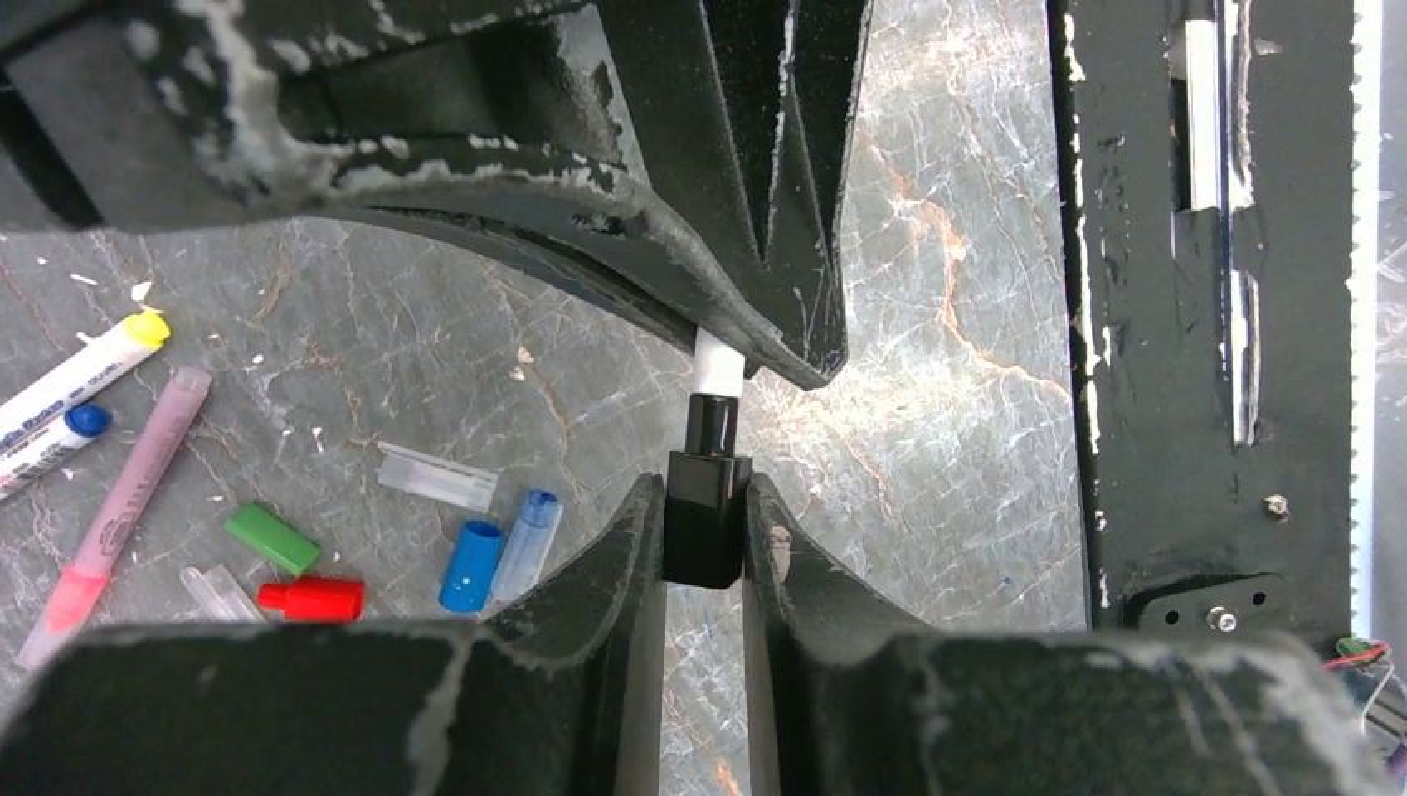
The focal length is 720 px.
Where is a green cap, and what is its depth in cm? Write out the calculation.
Pixel: (251, 526)
Edge pixels: (236, 513), (311, 565)
Apparent span = √((311 − 236)² + (565 − 513)²) = 91 px
Physical span ≈ 3.1 cm
Depth = focal length × physical span / apparent span = 720 × 3.1 / 91 = 24.5 cm
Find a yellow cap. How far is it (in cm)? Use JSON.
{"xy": [143, 324], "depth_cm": 23.6}
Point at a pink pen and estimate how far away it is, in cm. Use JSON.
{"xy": [85, 576], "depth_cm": 24.4}
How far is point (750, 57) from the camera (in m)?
0.098
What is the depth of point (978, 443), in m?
0.285
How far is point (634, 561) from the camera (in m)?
0.097
